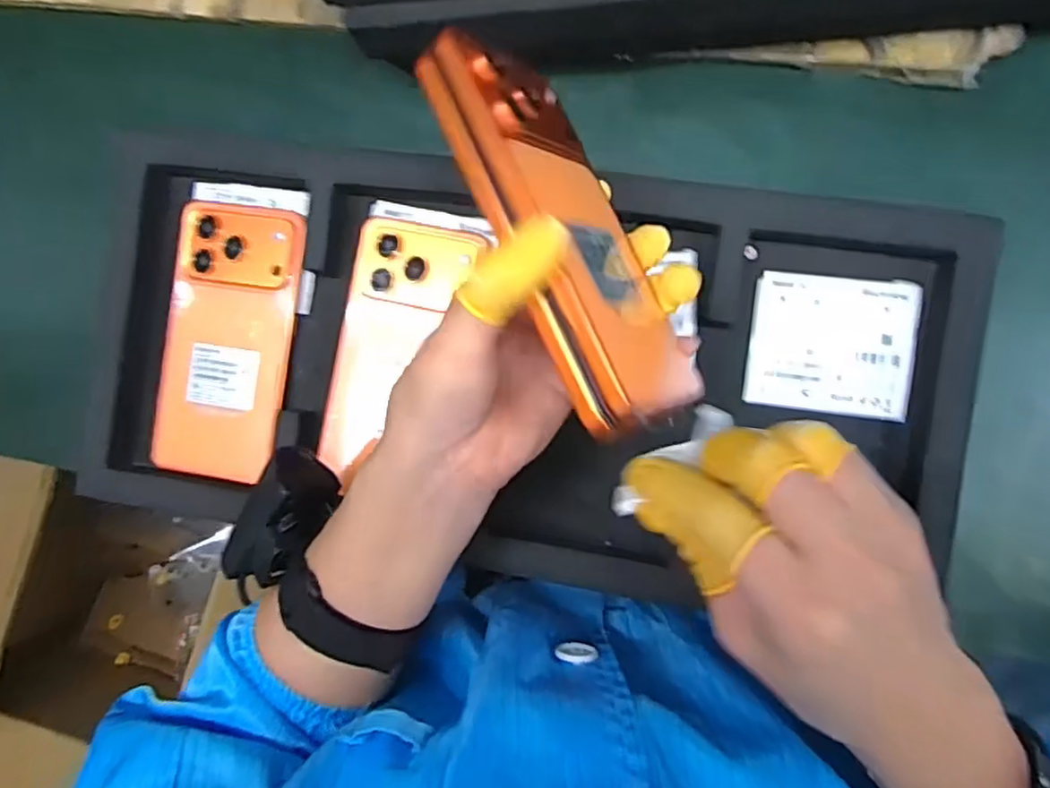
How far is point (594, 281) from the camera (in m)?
0.245
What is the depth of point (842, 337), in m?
0.358
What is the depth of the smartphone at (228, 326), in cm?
38.7
